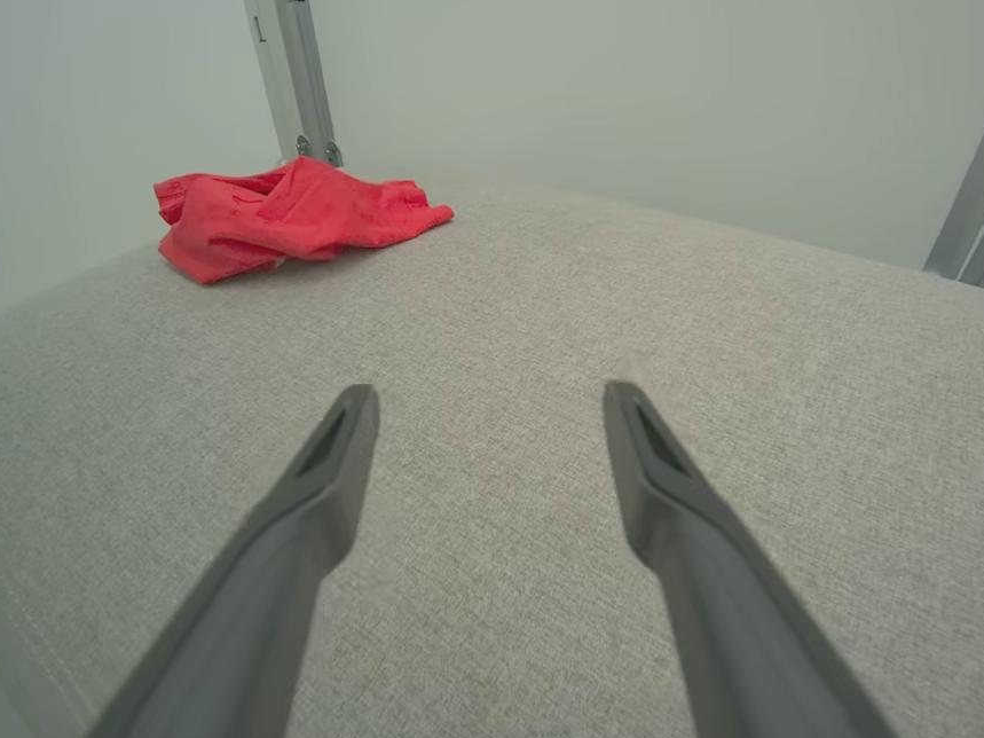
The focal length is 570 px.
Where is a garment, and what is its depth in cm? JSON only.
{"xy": [299, 211], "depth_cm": 38.5}
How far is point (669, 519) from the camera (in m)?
0.079
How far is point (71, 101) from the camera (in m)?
0.692
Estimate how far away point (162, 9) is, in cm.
75.1
